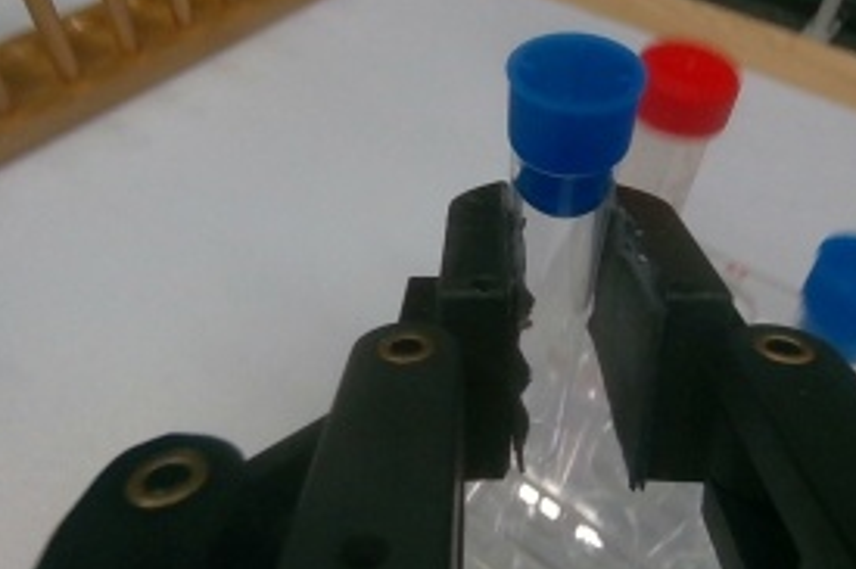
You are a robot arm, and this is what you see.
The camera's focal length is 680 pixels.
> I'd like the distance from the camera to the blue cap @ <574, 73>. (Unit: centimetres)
6.6
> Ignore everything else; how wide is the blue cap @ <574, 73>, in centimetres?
1.2
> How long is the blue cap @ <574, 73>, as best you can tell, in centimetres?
1.8
